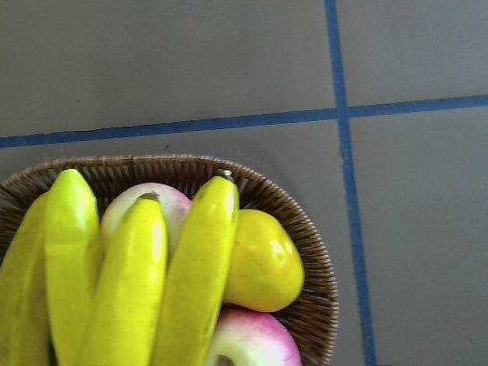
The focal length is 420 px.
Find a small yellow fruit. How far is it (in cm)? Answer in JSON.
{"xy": [266, 273], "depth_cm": 28.6}
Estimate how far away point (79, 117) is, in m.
0.383
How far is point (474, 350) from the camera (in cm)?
35.5
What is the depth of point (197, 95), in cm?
38.0
